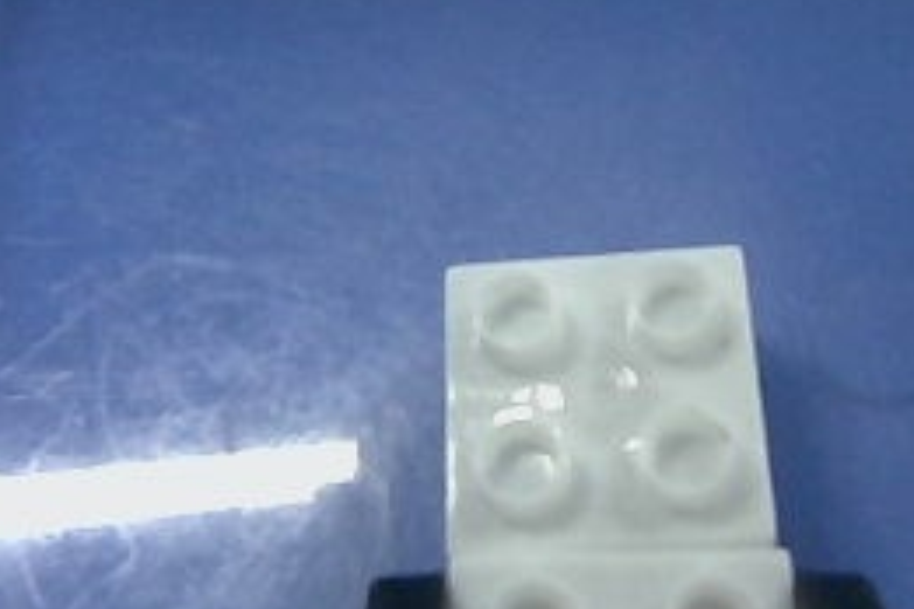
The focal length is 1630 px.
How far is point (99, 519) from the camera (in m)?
0.18
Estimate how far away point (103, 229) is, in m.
0.21
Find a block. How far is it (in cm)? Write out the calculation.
Position in the image: (607, 425)
Edges: (449, 406), (757, 396)
Size in pixels = √((757 - 449)² + (406 - 396)²) = 308 px
Physical size ≈ 3.1 cm
Depth = focal length · physical size / size in pixels = 1630 · 3.1 / 308 = 16.4 cm
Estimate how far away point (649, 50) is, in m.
0.21
